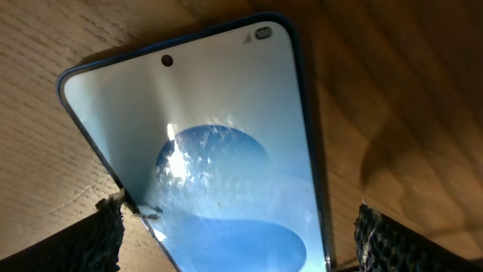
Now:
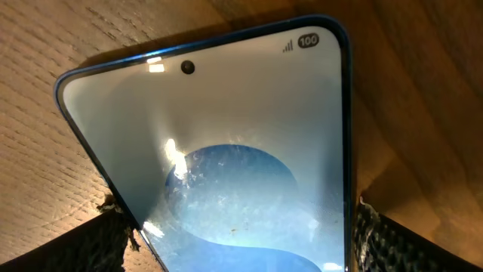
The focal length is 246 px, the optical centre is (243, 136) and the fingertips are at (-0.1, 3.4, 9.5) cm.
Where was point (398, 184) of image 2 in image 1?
[363, 158]
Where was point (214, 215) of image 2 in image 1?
[201, 191]
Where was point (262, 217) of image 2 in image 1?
[242, 191]
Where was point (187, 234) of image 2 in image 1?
[179, 211]
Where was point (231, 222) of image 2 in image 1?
[216, 197]
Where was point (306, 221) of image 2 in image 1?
[282, 192]
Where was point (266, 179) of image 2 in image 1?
[243, 155]
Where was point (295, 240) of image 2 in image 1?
[273, 211]
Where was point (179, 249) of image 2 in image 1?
[173, 225]
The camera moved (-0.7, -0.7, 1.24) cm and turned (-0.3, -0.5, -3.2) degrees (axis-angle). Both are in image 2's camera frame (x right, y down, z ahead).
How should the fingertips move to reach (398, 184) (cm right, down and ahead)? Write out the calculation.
Match in image 1: (363, 158)
Lens distortion: small
With the camera's turn undone = (363, 158) rotated by (0.3, 0.5, 3.2) degrees = (364, 164)
Disparity in x = 364 - 398 = -34 px
Pixels from centre = 364 - 243 = 121 px
Depth = (focal length * move right - pixels from centre * move ahead) / disparity = (246 * (-0.7) - 121 * 1.24) / (-34) = (-172.2 - 150.04) / (-34) = -322.24 / (-34) = 9.5 cm
Right of the camera = (x - centre x) * depth / focal length = (398 - 243) * 9.5 / 246 = 6.0 cm
Down from the camera = (y - centre y) * depth / focal length = (184 - 136) * 9.5 / 246 = 1.9 cm
Offset = (right, down, depth) - fingertips = (6.0, 1.9, 9.5) - (-0.1, 3.4, 9.5) = (6.1, -1.5, 0.0) cm
Between the fingers? no
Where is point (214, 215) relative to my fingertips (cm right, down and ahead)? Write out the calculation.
Match in image 1: (201, 191)
Lens distortion: small
With the camera's turn undone = (201, 191) rotated by (0.3, 0.5, 3.2) degrees = (200, 187)
Disparity in y = 187 - 215 = -28 px
Pixels from centre = 187 - 136 = 51 px
Depth = (focal length * move down - pixels from centre * move ahead) / disparity = (246 * (-0.7) - 51 * 1.24) / (-28) = (-172.2 - 63.24) / (-28) = -235.44 / (-28) = 8.4 cm
Right of the camera = (x - centre x) * depth / focal length = (214 - 243) * 8.4 / 246 = -1.0 cm
Down from the camera = (y - centre y) * depth / focal length = (215 - 136) * 8.4 / 246 = 2.7 cm
Offset = (right, down, depth) - fingertips = (-1.0, 2.7, 8.4) - (-0.1, 3.4, 9.5) = (-0.9, -0.7, -1.1) cm
Between the fingers? maybe
